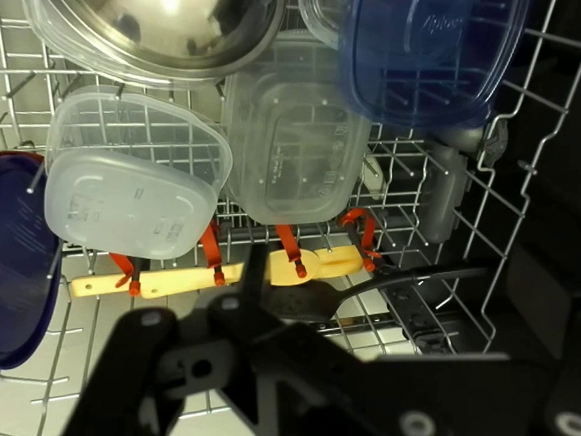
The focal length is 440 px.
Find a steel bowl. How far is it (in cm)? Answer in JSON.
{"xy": [180, 30], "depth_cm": 34.0}
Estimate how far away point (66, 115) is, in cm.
38.4
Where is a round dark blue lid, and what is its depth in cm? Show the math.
Position in the image: (1, 261)
Edges: (2, 151), (2, 370)
Size in pixels = 370 - 151 = 219 px
Real size ≈ 18.3 cm
Distance = focal length × real size / size in pixels = 440 × 18.3 / 219 = 36.8 cm
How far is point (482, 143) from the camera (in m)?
0.444
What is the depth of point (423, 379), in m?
0.089
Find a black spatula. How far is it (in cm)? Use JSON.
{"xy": [307, 300], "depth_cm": 55.8}
